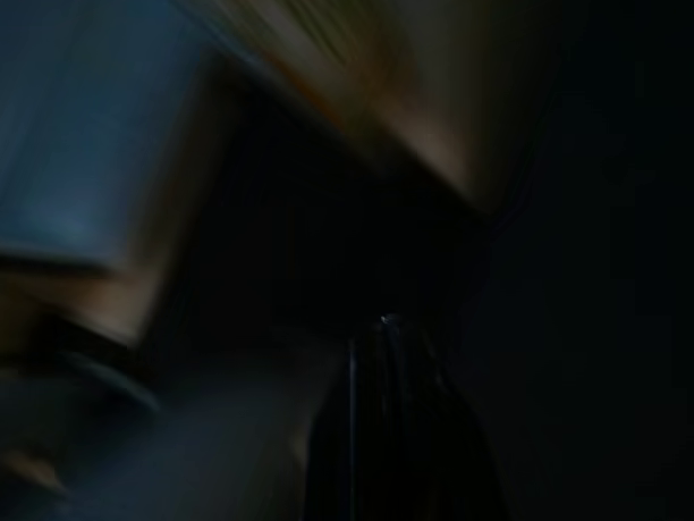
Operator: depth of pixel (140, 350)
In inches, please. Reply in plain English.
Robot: About 30.7 inches.
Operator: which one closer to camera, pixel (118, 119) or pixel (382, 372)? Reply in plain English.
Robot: Pixel (382, 372) sits closer.
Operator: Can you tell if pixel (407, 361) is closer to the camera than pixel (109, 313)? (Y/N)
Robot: Y
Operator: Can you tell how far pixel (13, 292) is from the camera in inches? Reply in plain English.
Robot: Approximately 33.6 inches.
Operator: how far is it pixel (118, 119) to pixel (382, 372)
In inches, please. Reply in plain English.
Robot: Roughly 25.8 inches in a straight line.
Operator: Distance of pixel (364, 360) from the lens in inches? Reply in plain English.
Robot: Roughly 3.3 inches.
